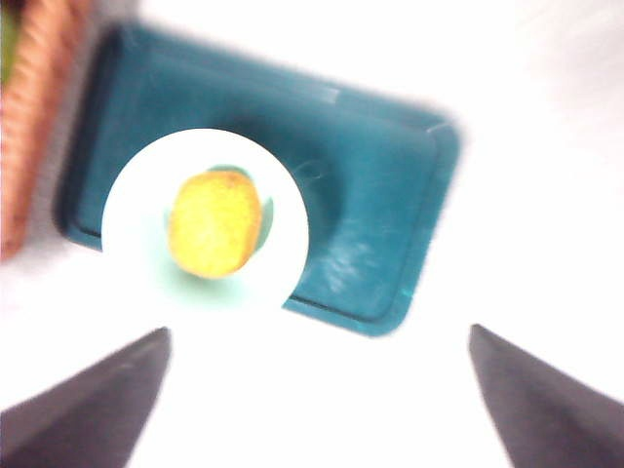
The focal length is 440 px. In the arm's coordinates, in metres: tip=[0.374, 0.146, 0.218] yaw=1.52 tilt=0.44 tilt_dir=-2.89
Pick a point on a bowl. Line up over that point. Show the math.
Bowl: at (284, 215)
Spot straight below the gripper: (355, 288)
Gap right in the picture ≈ -0.043 m
Gap up in the picture ≈ 0.047 m
Picture right, in the arm's axes = (cos(yaw), sin(yaw)) = (cos(1.52), sin(1.52)) = (0.051, 0.999)
Picture up, in the arm's axes = (-sin(yaw), cos(yaw)) = (-0.999, 0.051)
Move = gap right × picture right + gap up × picture up = -0.043 × (0.051, 0.999) + 0.047 × (-0.999, 0.051) = (-0.049, -0.041) m
Target = tip + move = (0.374, 0.146) + (-0.049, -0.041) = (0.325, 0.105) m
Length of the move = √((-0.049)² + (-0.041)²) = 0.064 m
Lined up to begin with (within 0.02 m)? 0.064 ≥ 0.02, so no
